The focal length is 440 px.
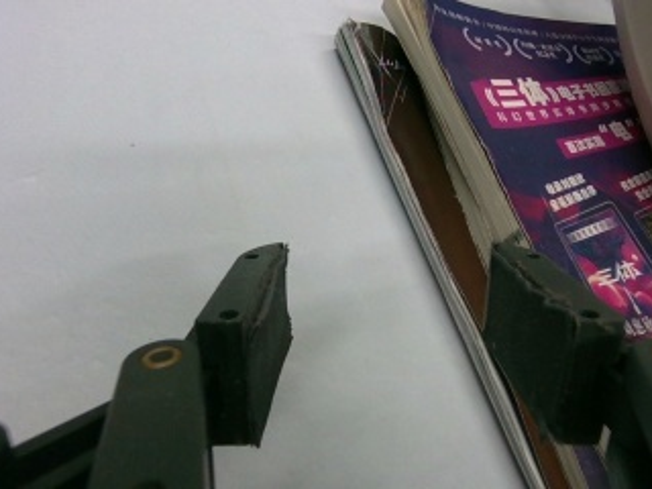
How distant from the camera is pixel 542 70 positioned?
20.6 centimetres

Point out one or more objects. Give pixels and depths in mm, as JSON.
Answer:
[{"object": "purple cover", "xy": [555, 153], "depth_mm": 177}]

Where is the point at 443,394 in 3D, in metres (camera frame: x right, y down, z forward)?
(0.037, 0.047, 0.137)

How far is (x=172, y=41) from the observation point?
180mm

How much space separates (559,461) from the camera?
127 millimetres

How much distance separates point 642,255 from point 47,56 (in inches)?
9.09

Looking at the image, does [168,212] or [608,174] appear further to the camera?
[608,174]

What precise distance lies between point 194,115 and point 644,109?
0.191 meters

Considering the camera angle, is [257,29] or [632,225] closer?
[632,225]

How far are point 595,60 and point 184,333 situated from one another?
0.805 feet

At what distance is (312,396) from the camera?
127 millimetres

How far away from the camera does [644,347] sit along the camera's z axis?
6.4cm

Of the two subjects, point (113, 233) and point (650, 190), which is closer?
point (113, 233)

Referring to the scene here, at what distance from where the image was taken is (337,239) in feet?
0.509

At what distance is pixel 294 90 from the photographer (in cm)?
18.5

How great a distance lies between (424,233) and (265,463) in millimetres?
91

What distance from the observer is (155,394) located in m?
0.061

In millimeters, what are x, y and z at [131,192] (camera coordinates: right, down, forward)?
(-61, -16, 143)
